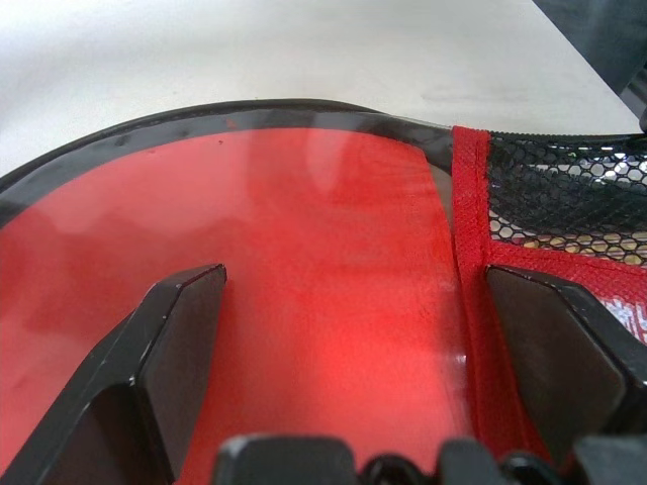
Find the distance between the spot at x=423, y=311 and the camera. Write numbers in words. -> ten centimetres
Range to the spot at x=146, y=443? Write numbers in words. -> six centimetres
Give me the depth of the spot at x=18, y=394. Write numbers in words. -> nine centimetres
what's the real distance the spot at x=247, y=285 to the spot at x=533, y=206
Write numbers in words. -> nine centimetres
which is deeper the spot at x=533, y=206 or the spot at x=592, y=333 -> the spot at x=533, y=206
